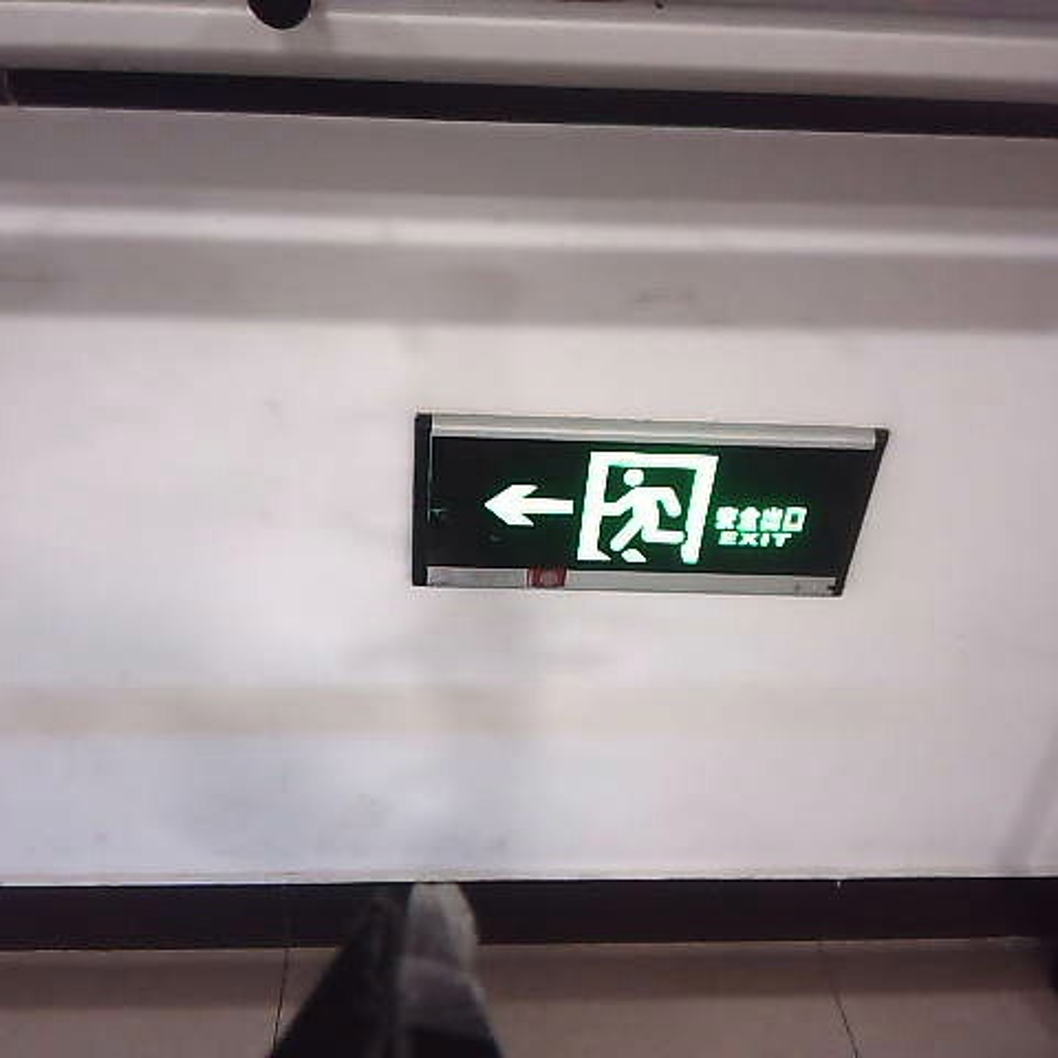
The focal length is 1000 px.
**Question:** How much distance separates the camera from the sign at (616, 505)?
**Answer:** Close to 80.4 cm.

